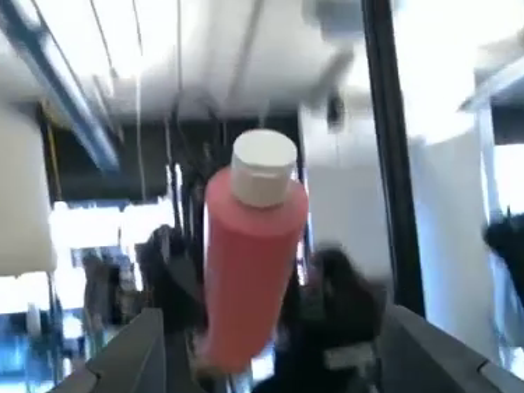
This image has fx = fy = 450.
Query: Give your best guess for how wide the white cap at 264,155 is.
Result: 2.4 cm
